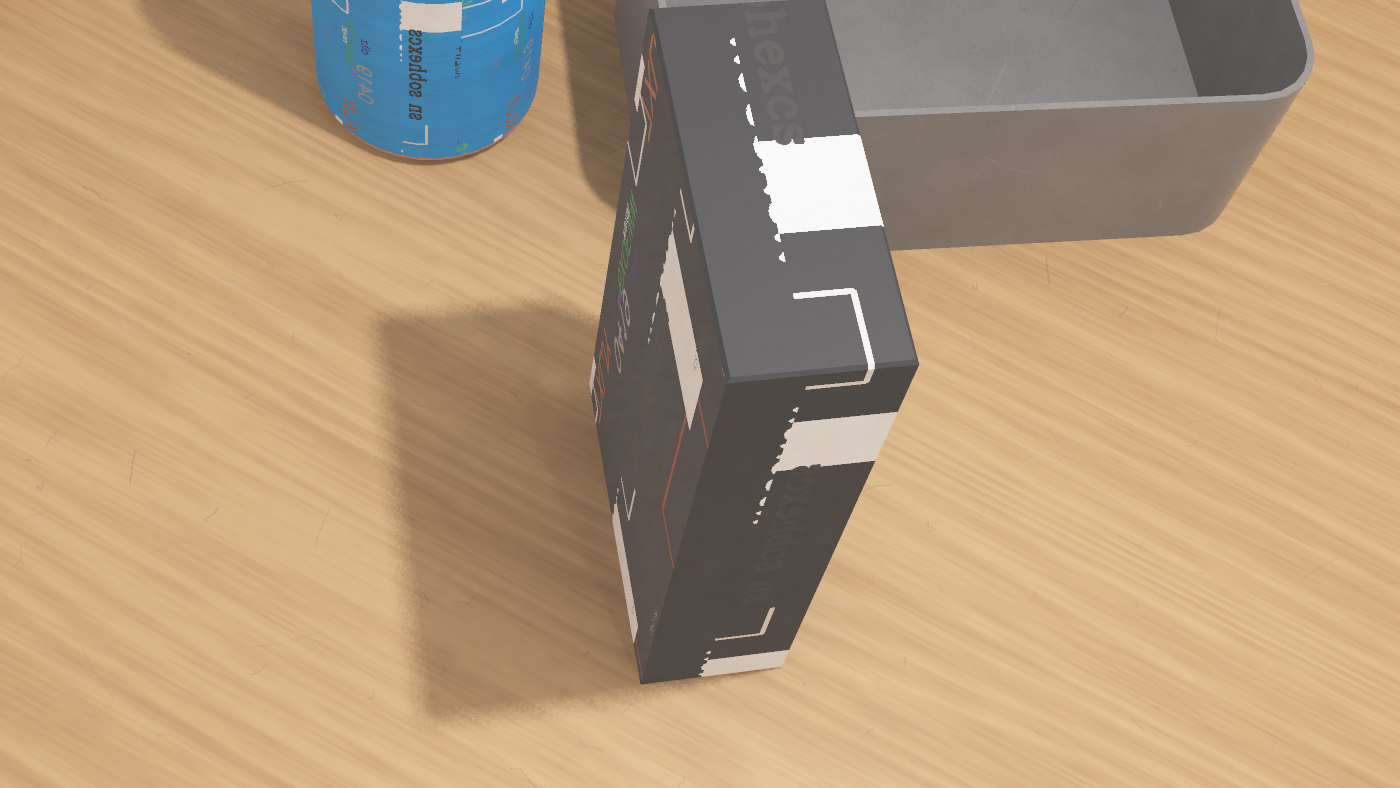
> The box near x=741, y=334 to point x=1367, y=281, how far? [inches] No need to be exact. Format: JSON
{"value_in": 12}
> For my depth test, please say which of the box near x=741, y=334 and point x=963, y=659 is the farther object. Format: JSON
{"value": "point x=963, y=659"}
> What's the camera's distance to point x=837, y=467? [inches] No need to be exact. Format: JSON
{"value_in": 16}
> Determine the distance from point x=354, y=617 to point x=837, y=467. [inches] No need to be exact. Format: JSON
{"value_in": 6}
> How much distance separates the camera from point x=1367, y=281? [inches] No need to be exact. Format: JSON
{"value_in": 24}
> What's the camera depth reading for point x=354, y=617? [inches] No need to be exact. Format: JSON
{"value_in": 20}
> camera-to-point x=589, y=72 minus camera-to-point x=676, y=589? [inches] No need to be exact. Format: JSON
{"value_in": 6}
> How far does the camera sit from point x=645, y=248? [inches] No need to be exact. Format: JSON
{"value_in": 17}
